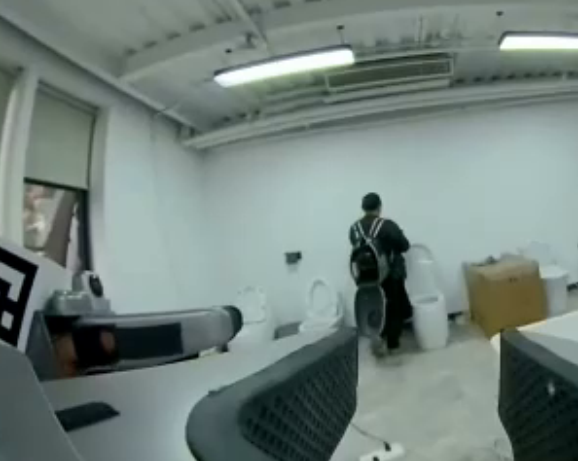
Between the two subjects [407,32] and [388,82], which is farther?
[388,82]

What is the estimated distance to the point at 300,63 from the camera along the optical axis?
2184 mm

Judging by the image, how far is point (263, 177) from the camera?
380.9cm

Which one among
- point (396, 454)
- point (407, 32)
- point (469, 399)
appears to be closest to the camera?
point (396, 454)

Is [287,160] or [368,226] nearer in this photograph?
[368,226]

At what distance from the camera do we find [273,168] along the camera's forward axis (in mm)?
3763

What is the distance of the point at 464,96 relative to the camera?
249.8cm

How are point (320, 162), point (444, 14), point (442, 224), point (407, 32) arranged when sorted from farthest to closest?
point (320, 162) > point (442, 224) > point (407, 32) > point (444, 14)

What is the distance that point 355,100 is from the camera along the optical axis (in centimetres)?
288.6

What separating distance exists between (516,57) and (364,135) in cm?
204.7

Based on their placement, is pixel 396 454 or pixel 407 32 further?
pixel 407 32

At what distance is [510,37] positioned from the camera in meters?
1.502

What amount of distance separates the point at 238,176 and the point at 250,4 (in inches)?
88.13

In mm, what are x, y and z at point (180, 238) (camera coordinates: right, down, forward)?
(-1229, 98, 3567)

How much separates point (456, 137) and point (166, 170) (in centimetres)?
336.1

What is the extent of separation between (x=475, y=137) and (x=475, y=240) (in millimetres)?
1265

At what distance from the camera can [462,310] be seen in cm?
291.4

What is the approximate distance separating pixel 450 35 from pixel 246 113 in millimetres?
2659

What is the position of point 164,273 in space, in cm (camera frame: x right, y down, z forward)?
(-128.7, 44.0, 324.8)

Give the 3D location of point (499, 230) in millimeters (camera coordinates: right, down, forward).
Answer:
(2322, 58, 2753)

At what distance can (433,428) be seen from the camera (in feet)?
4.606

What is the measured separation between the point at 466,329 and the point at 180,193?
3497 millimetres

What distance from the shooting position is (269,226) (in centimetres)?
376.7
